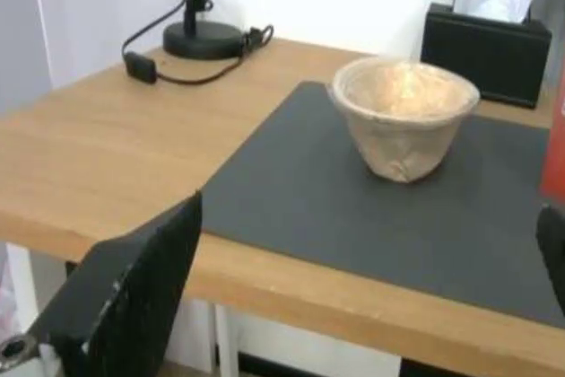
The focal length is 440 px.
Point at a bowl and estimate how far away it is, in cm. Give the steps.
Pixel: (408, 146)
Edge pixels: (336, 72), (450, 145)
Apparent span = sqrt((450 - 336)**2 + (145 - 72)**2) = 135 px
Physical span ~ 13.1 cm
Depth = focal length * physical span / apparent span = 440 * 13.1 / 135 = 42.7 cm
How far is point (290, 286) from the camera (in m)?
0.321
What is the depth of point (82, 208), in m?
0.378
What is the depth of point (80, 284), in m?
0.088
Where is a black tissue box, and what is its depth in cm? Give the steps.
Pixel: (501, 56)
Edge pixels: (423, 42), (544, 66)
Apparent span = sqrt((544 - 423)**2 + (66 - 42)**2) = 123 px
Physical span ~ 19.6 cm
Depth = focal length * physical span / apparent span = 440 * 19.6 / 123 = 70.1 cm
